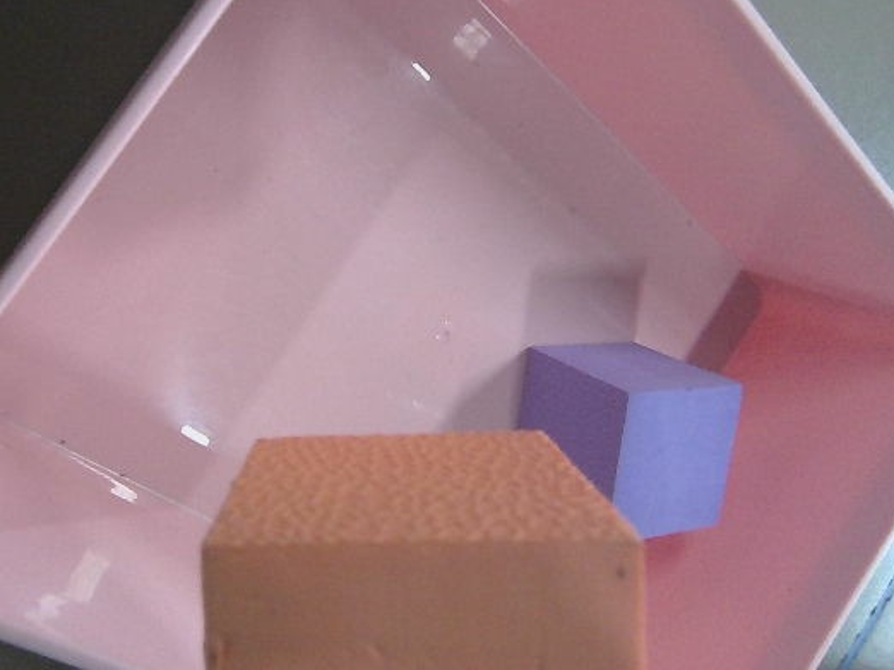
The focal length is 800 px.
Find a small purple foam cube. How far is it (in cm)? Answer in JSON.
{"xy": [639, 417], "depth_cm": 29.4}
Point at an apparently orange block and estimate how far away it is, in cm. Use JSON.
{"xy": [446, 550], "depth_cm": 7.5}
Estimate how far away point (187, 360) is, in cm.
28.6
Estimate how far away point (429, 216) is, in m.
0.314
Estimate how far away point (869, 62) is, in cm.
40.0
